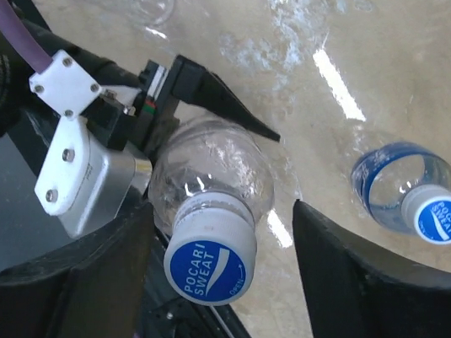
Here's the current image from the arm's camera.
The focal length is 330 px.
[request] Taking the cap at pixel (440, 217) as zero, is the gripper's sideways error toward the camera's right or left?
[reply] left
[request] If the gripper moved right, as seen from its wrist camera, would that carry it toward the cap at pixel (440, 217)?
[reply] yes
